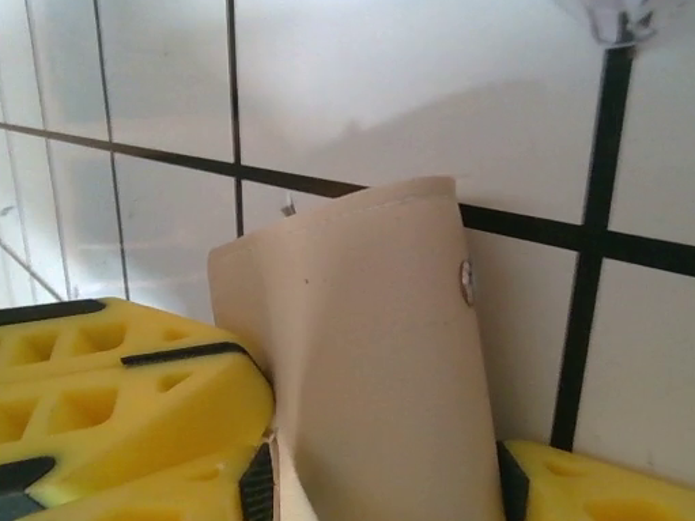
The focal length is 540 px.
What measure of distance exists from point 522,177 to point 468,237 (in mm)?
15

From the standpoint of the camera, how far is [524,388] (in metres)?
0.089

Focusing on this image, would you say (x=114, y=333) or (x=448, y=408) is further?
(x=114, y=333)

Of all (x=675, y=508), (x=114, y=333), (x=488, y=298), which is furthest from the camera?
(x=114, y=333)

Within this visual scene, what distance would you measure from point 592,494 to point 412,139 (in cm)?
6.4

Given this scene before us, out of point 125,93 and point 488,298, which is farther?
point 125,93

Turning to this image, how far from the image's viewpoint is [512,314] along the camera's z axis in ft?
0.291

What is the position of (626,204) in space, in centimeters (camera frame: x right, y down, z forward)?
(3.8, -0.8, 7.2)

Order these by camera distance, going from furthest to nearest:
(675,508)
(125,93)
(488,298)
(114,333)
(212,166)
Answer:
(125,93) → (212,166) → (114,333) → (488,298) → (675,508)

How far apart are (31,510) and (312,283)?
0.170 ft

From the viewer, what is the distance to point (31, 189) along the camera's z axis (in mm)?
343

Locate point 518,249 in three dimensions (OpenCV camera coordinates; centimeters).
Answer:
(2.8, -0.2, 8.5)

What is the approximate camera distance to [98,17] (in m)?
0.209

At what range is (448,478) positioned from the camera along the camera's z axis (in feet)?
0.264

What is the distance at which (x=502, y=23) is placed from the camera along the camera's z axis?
8.1 cm

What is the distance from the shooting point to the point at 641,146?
0.226ft

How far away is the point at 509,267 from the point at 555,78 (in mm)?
30

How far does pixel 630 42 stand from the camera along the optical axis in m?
0.067

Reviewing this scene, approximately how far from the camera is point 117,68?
0.661 ft

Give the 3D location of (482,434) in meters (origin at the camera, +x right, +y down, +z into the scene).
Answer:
(0.021, 0.028, 0.084)

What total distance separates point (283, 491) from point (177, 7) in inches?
5.36

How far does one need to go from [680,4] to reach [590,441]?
2.42 inches

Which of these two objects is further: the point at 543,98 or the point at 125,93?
the point at 125,93
